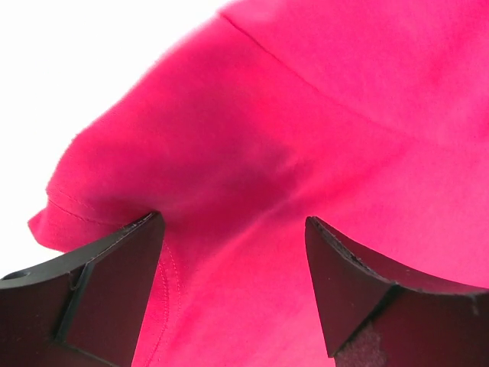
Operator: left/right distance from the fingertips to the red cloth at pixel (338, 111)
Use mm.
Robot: 50 to the right
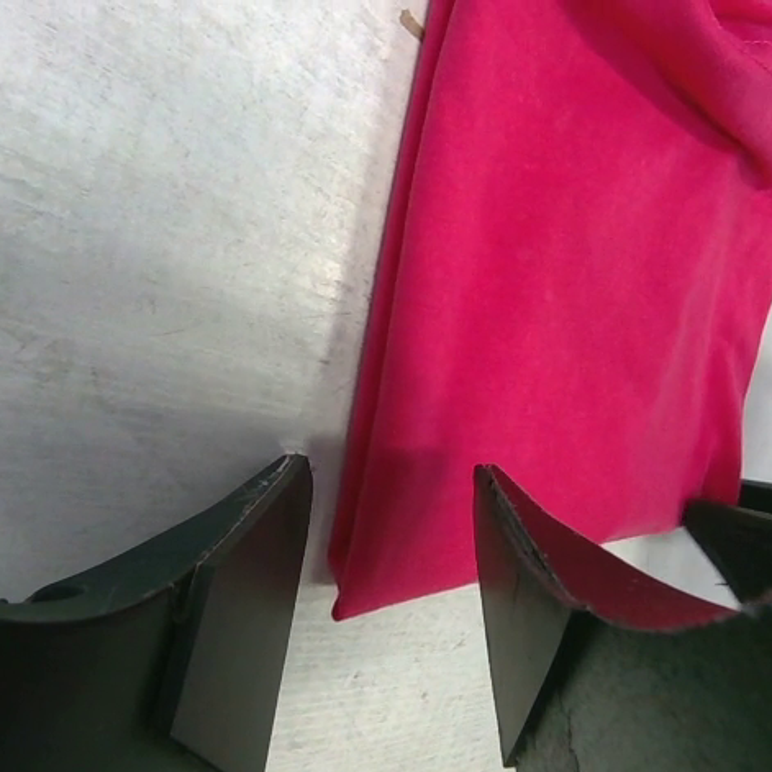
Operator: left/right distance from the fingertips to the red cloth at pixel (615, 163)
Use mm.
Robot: 64 to the right
